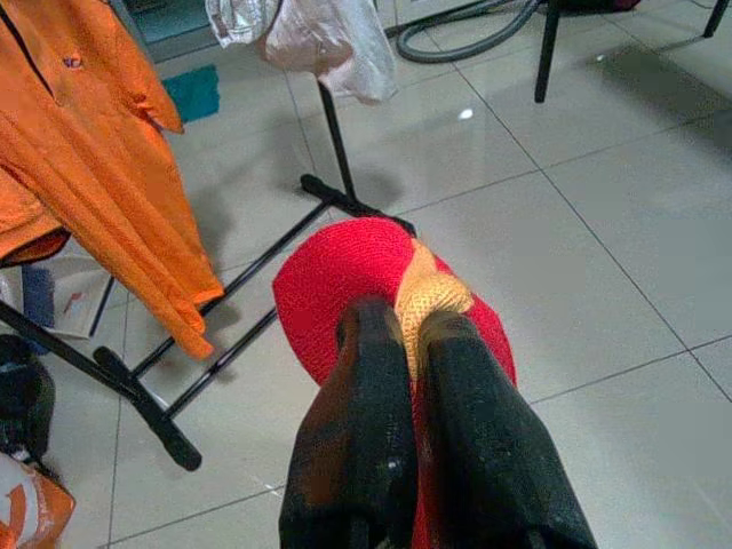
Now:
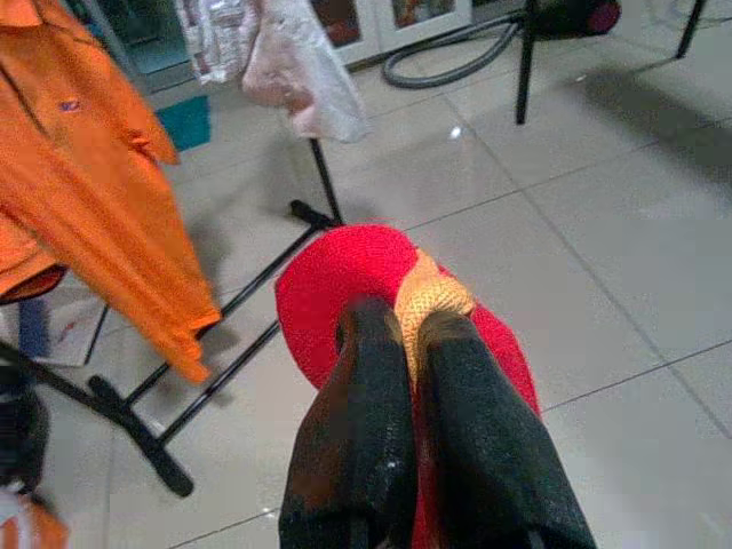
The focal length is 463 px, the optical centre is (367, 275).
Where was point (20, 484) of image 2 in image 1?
[25, 453]
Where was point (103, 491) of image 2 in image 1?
[109, 463]
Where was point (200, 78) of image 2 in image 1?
[221, 41]
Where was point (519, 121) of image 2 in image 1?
[539, 100]
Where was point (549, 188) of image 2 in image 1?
[569, 168]
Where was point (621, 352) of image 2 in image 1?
[641, 337]
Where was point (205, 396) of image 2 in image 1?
[211, 372]
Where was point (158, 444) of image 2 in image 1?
[164, 418]
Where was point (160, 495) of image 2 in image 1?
[167, 469]
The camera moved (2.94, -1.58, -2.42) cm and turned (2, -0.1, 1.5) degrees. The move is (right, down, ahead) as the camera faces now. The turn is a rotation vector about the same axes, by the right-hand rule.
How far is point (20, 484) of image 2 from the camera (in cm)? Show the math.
Same point in image 1: (25, 453)
Lens distortion: small
With the camera's turn undone = (25, 453) rotated by (-2, 0.1, -1.5) degrees = (26, 481)
Disparity in x = 26 - 20 = 6 px, too small to triangulate
Depth ≈ 84.8 cm
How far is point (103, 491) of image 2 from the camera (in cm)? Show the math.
Same point in image 1: (109, 463)
Lens distortion: small
With the camera's turn undone = (109, 463) rotated by (-2, 0.1, -1.5) degrees = (111, 489)
Disparity in x = 111 - 103 = 8 px, too small to triangulate
Depth ≈ 88.1 cm
